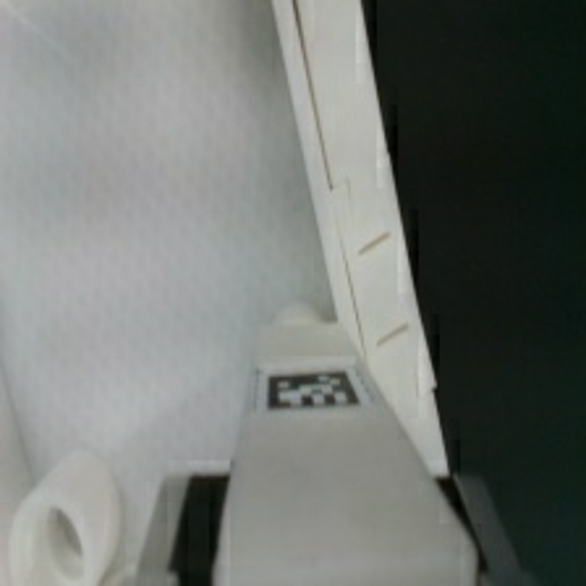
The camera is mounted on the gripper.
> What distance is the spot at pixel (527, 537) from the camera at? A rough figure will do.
18 centimetres
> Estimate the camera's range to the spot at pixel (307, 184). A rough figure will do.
17 centimetres
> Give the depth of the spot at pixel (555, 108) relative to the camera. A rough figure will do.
17 centimetres
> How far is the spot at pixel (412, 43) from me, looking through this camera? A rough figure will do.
17 centimetres
